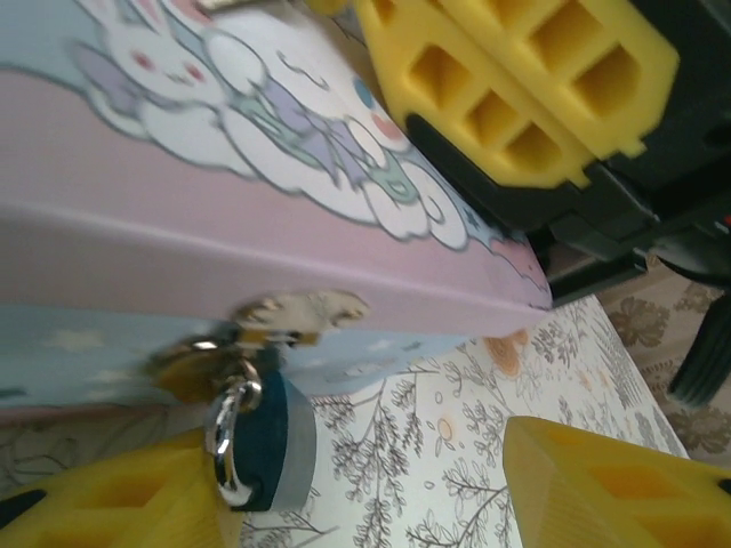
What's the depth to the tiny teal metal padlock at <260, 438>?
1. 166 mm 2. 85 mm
2

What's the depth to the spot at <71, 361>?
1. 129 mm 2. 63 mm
2

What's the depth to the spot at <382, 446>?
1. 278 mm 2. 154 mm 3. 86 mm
2

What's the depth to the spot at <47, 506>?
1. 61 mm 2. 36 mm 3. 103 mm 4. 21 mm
1

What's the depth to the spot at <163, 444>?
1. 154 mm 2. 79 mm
2

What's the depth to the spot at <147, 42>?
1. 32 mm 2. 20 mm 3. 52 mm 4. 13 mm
3

